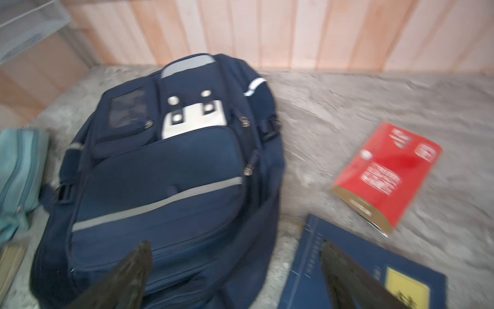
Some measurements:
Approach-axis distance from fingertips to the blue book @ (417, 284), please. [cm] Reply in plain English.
The blue book @ (417, 284) lies ahead of the gripper tips, along the gripper axis, by 3.6 centimetres.

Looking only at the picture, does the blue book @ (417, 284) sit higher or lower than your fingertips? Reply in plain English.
In the picture, the blue book @ (417, 284) appears lower than the fingertips.

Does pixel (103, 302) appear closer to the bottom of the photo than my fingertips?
Yes.

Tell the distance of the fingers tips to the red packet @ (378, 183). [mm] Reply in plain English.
The red packet @ (378, 183) lies roughly 245 millimetres from the fingertips.

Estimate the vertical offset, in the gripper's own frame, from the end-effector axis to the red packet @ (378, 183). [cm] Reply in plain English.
The up/down offset of the red packet @ (378, 183) from the tool axis, in the gripper's frame, is 5.7 centimetres down.

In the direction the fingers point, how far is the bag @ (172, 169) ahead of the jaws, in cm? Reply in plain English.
Along the gripper's pointing direction, the bag @ (172, 169) lies ahead of the fingertips by 15.0 centimetres.

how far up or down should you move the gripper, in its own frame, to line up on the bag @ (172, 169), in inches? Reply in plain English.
In the gripper's own frame, the vertical correction needed to align with the bag @ (172, 169) is 1.8 inches down.

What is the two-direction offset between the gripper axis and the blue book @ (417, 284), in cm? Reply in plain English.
The in-plane displacement from the gripper axis to the blue book @ (417, 284) amounts to 18.6 centimetres right and 10.4 centimetres down.

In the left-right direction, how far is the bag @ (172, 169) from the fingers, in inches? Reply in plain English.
To be in line with the bag @ (172, 169), the fingertips should slide 3.4 inches left.

